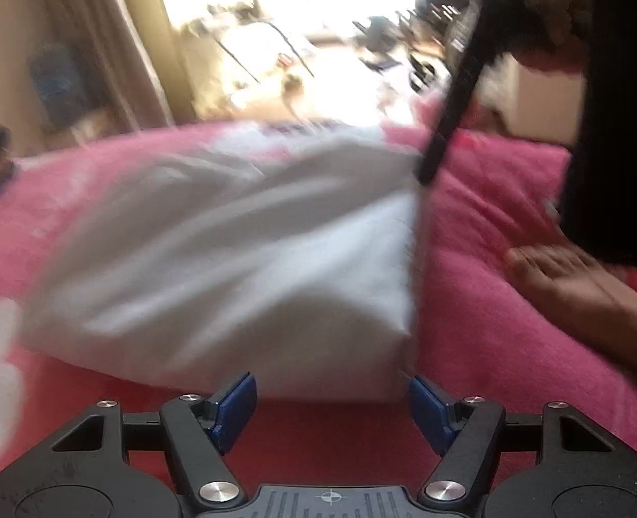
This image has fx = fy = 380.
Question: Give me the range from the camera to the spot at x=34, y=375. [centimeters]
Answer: approximately 22.3 centimeters

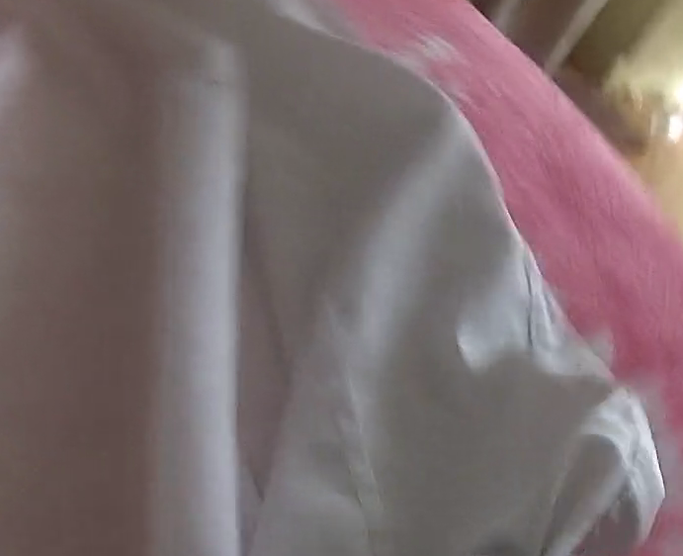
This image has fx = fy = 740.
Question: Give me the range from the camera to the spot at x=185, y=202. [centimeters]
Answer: approximately 23.6 centimeters

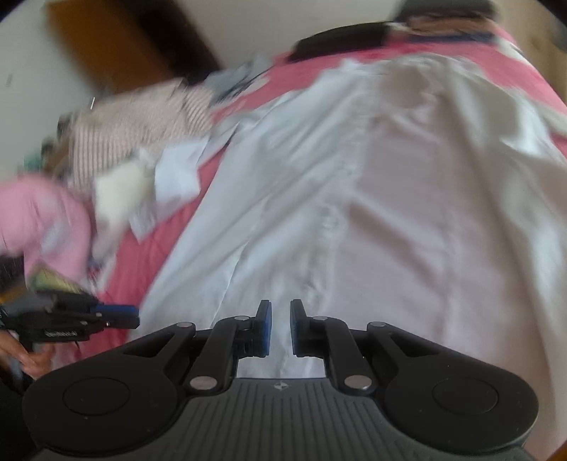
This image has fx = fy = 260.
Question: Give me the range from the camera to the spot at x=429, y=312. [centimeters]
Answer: approximately 17.3 centimeters

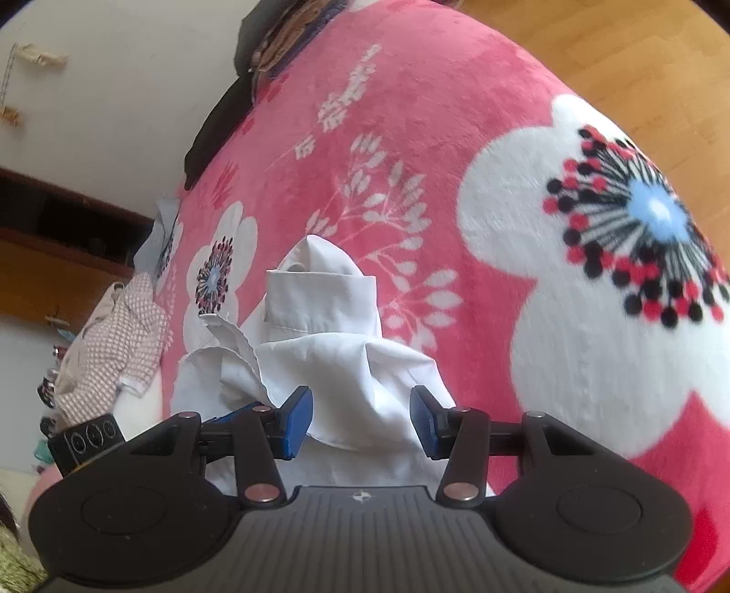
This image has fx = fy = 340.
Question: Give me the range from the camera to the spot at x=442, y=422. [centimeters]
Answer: approximately 9.3 centimeters

